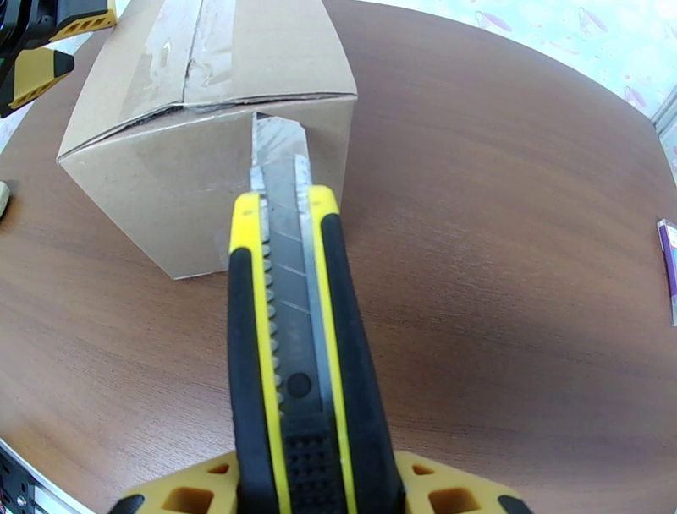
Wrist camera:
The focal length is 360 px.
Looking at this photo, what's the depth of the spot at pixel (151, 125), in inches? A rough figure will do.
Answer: 5
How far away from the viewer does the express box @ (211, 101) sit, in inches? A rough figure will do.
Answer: 5
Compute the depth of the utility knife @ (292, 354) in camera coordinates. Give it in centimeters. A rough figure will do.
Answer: 8
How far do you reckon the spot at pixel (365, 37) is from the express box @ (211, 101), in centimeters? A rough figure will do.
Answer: 36
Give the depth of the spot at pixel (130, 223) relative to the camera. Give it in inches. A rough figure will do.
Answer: 7
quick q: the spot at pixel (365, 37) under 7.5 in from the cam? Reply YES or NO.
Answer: NO
